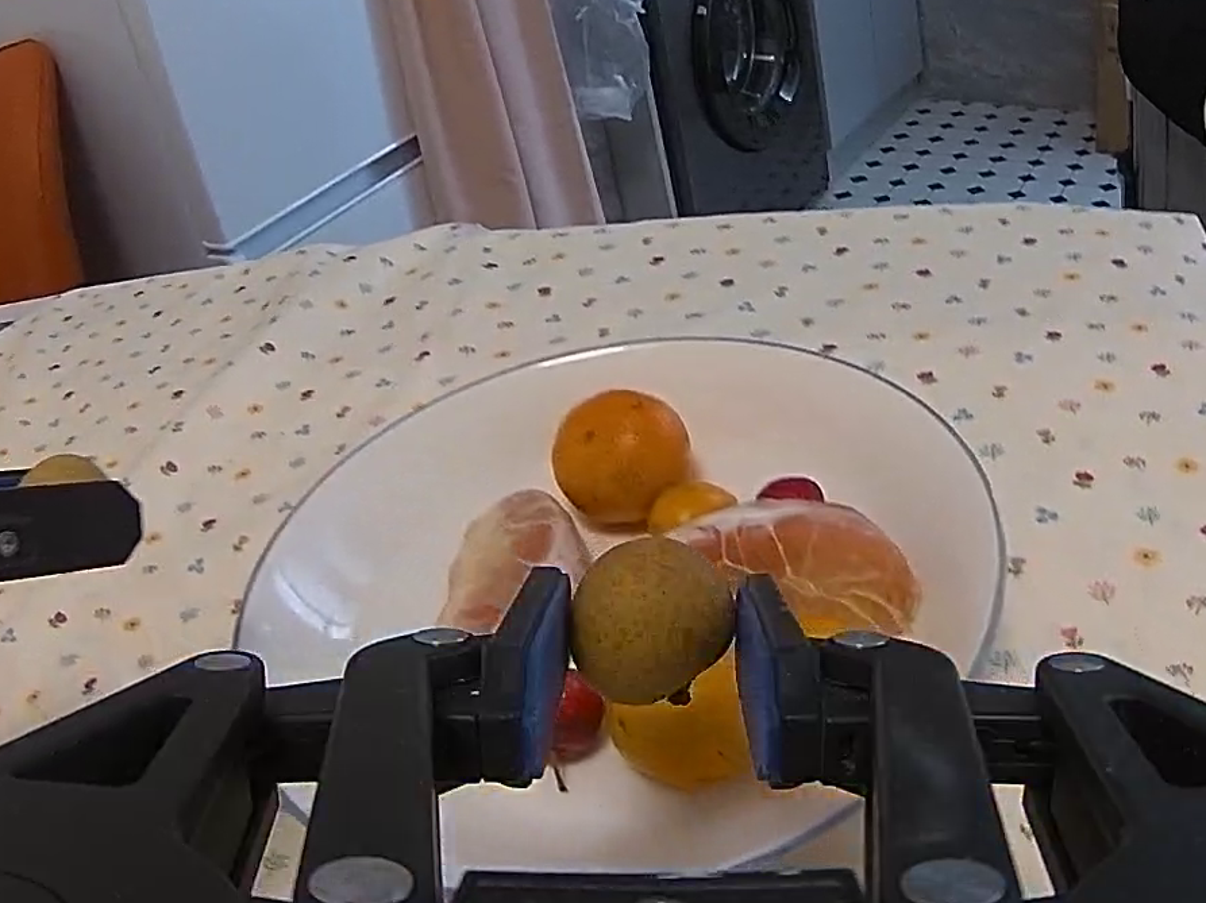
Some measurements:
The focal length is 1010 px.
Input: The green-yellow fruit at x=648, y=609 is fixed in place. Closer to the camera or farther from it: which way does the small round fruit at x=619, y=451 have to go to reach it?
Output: closer
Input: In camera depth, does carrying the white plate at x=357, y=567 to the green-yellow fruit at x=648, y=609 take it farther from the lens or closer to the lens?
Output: closer
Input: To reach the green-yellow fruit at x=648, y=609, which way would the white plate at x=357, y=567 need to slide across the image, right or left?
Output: right
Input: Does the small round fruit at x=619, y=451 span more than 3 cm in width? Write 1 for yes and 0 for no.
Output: 1
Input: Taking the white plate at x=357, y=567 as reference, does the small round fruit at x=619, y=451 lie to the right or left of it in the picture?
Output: right
